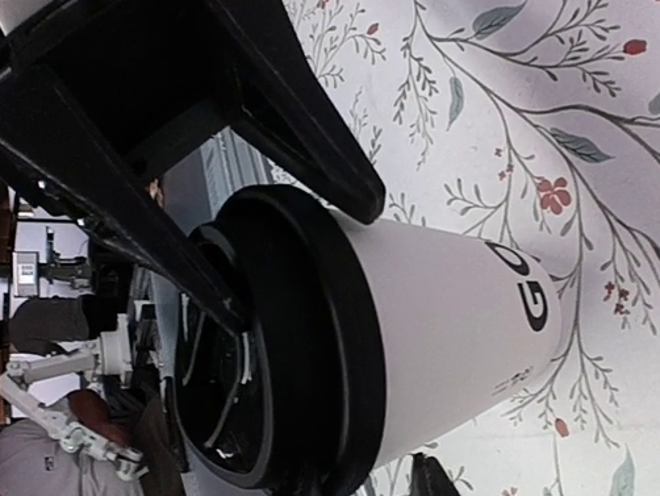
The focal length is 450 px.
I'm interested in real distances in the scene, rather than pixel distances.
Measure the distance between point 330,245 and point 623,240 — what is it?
0.110m

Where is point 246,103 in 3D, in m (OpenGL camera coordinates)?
(-0.026, 0.044, -0.131)

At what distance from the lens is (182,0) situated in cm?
10.5

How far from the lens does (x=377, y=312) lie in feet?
0.304

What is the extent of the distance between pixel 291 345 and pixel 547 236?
0.398ft

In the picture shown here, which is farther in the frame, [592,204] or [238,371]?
[592,204]

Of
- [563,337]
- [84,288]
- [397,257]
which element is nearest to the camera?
[397,257]

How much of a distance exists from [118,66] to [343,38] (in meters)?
0.212

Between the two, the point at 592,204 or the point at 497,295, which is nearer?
the point at 497,295

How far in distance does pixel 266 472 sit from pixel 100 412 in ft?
3.857

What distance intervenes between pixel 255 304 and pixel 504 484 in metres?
0.156

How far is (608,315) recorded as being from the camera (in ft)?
0.454

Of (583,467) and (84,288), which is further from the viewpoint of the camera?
(84,288)

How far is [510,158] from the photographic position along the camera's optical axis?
0.176 meters

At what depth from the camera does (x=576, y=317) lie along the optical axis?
149mm

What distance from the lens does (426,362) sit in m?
0.099

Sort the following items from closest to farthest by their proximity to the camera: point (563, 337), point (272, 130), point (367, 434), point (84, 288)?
point (367, 434) < point (272, 130) < point (563, 337) < point (84, 288)

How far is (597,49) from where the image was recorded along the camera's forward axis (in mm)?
139

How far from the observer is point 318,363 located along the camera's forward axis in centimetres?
8.8

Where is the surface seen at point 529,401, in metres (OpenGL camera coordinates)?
(0.081, -0.064, -0.165)

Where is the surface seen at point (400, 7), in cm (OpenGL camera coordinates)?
(4.0, 14.2, -23.6)

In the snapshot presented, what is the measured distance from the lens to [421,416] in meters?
0.099

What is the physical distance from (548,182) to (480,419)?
109mm
